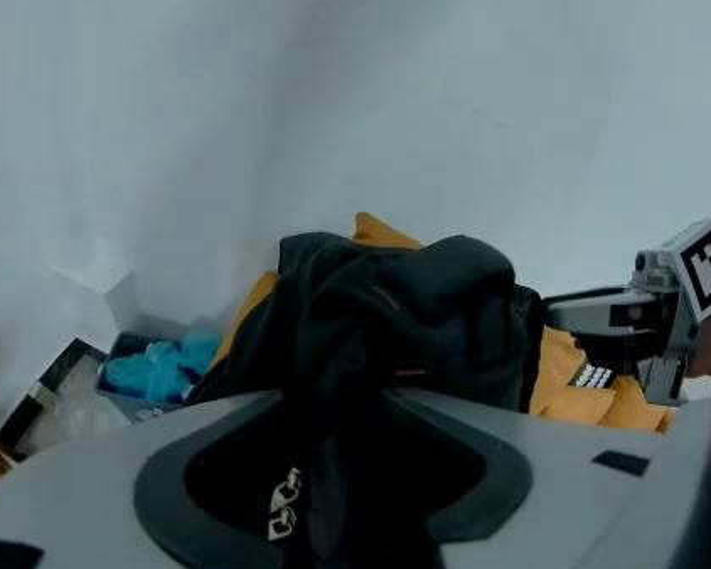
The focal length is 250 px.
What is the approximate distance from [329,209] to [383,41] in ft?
0.958

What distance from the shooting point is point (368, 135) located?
0.372 metres

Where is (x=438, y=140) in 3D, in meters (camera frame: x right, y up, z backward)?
(0.143, 0.238, -0.377)

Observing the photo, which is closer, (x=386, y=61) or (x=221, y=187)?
(x=386, y=61)

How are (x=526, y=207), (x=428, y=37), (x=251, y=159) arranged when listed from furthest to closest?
1. (x=526, y=207)
2. (x=251, y=159)
3. (x=428, y=37)

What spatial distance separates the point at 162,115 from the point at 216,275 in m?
0.345

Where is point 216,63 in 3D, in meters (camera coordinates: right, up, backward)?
(-0.218, 0.353, -0.284)

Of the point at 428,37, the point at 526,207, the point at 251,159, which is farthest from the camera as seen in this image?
the point at 526,207

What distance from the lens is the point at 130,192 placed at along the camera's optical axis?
1.316 ft

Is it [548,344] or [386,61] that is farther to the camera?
[548,344]

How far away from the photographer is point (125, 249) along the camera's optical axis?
0.475 meters

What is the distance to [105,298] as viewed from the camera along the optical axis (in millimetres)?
449

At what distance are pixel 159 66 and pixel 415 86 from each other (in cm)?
43.8

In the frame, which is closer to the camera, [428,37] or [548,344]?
[428,37]

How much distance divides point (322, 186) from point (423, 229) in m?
0.208

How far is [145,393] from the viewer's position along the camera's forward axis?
425mm

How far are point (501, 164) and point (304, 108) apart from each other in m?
0.355

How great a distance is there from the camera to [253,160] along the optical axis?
38.8cm

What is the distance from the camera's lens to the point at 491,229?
473 millimetres

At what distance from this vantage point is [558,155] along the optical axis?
380mm

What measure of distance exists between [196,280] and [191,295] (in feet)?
0.174

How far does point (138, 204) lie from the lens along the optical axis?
0.419 metres

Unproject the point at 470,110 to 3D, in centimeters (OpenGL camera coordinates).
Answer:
(19.5, 28.2, -34.5)
